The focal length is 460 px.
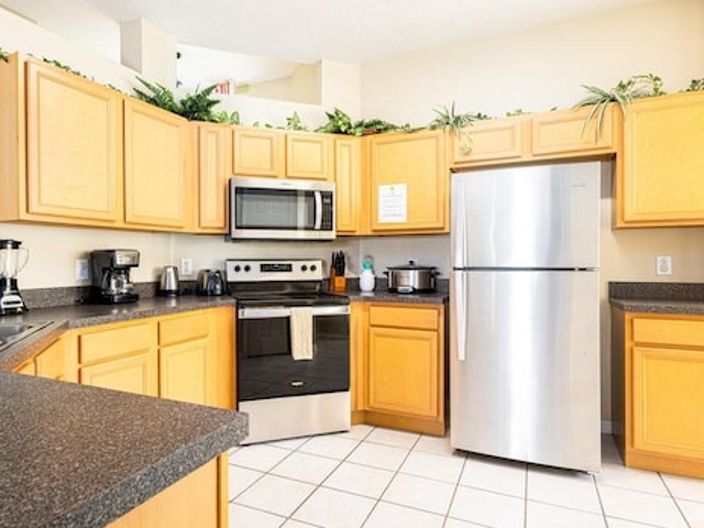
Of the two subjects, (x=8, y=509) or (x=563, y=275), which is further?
(x=563, y=275)

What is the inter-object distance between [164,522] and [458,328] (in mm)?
2219

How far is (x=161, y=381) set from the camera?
7.94 feet

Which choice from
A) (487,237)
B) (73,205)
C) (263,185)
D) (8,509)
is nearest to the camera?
(8,509)

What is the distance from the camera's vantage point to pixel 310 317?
9.52ft

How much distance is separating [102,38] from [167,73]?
922 millimetres

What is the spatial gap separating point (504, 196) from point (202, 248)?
207cm

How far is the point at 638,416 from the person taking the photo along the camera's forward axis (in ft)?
8.38

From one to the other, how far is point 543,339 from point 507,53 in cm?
208

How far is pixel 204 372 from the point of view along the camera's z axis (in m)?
2.67

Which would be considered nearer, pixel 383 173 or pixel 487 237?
pixel 487 237

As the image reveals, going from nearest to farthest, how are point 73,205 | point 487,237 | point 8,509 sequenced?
point 8,509 < point 73,205 < point 487,237

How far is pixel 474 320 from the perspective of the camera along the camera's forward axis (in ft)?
8.76

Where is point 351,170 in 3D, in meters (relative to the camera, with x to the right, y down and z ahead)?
(-0.01, -0.68, 3.38)

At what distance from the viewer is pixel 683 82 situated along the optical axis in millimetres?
2996

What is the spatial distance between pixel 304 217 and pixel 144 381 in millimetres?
1481

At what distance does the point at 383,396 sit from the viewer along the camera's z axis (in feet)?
10.2

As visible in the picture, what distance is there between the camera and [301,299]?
2.99m

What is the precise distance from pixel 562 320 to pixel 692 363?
25.0 inches

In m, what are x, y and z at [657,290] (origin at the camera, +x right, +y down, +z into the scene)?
(1.88, 0.16, 3.01)

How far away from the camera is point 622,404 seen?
107 inches

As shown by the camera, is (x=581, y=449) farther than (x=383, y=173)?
No

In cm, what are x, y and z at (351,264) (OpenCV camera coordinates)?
(-2, 1, 372)
